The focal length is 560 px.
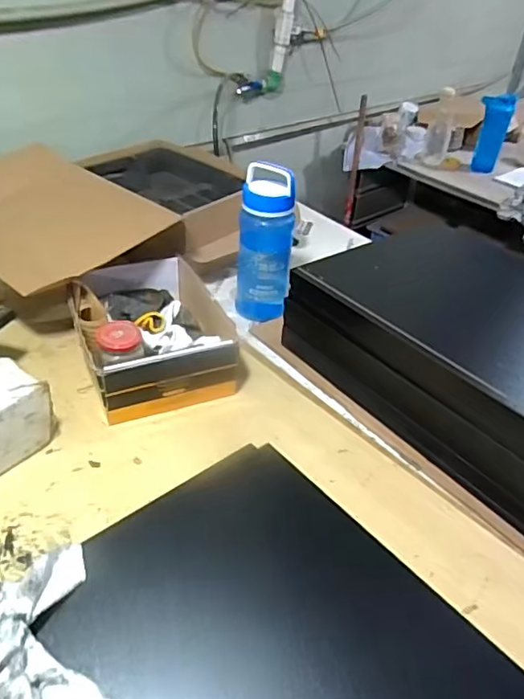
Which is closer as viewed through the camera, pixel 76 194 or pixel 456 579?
pixel 456 579

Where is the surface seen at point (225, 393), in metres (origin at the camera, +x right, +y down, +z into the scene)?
(-0.057, 0.068, 0.872)

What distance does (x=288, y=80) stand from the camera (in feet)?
5.66

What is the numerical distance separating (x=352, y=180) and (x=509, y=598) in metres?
1.73

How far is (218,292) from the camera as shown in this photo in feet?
3.96

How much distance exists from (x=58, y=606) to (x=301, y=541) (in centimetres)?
22.9

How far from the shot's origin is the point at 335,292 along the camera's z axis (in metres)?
0.87

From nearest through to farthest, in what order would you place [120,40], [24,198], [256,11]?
[24,198]
[120,40]
[256,11]

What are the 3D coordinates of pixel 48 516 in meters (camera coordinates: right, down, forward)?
(-0.270, 0.211, 0.707)

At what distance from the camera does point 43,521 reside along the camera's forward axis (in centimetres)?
69.9

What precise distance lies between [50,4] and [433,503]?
1.30m

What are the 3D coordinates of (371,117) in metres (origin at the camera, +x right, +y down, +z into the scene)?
(0.422, -0.892, 2.152)

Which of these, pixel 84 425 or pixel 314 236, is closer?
pixel 84 425

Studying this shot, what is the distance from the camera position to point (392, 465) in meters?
0.81

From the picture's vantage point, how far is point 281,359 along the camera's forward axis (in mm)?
1008

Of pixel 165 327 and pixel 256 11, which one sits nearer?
pixel 165 327

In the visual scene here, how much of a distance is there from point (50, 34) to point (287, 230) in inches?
30.38

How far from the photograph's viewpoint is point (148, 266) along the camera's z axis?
1.04 m

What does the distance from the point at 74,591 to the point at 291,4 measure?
165.7 centimetres

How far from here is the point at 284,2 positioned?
1.59 metres

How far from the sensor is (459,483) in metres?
0.80

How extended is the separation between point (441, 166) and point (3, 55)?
1.43 metres

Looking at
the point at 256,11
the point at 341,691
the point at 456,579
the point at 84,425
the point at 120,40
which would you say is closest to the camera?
the point at 341,691
